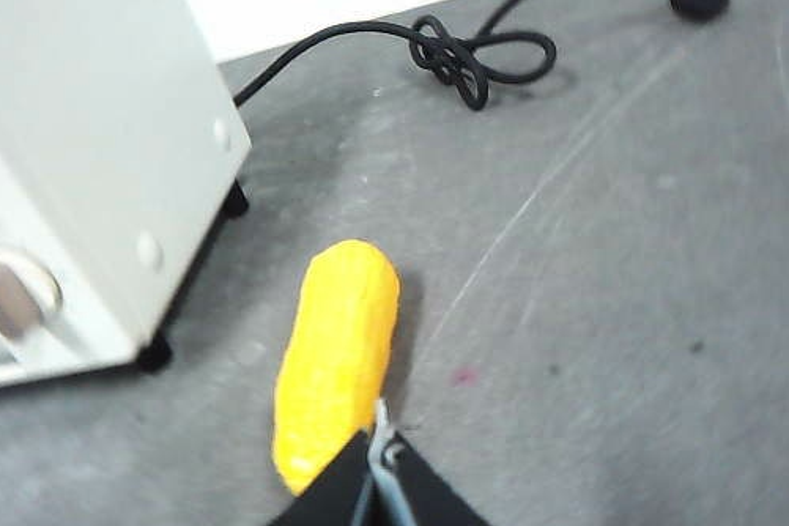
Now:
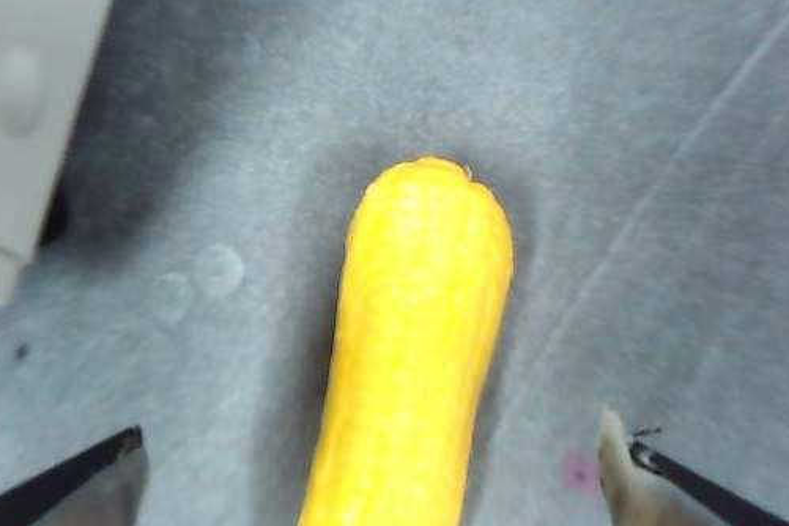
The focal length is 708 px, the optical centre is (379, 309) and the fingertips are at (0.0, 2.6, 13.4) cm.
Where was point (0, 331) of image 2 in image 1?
[129, 411]
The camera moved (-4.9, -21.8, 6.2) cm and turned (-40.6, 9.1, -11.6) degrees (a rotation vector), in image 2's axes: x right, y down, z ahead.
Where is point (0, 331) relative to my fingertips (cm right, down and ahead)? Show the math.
Match in image 1: (129, 411)
Lens distortion: small
With the camera's turn undone = (129, 411) rotated by (40.6, -9.1, 11.6) degrees = (-40, -245)
Disparity in y = -245 - 331 = -576 px
Pixels from centre = -245 - 309 = -554 px
Depth = (focal length * move down - pixels from centre * move ahead) / disparity = (708 * (-21.8) - (-554) * 6.2) / (-576) = (-15434.4 - (-3434.8)) / (-576) = -11999.6 / (-576) = 20.8 cm
Right of the camera = (x - centre x) * depth / focal length = (0 - 379) * 20.8 / 708 = -11.1 cm
Down from the camera = (y - centre y) * depth / focal length = (331 - 309) * 20.8 / 708 = 0.6 cm
Offset = (right, down, depth) - fingertips = (-11.1, 0.6, 20.8) - (0.0, 2.6, 13.4) = (-11.1, -2.0, 7.4) cm
Between the fingers? no
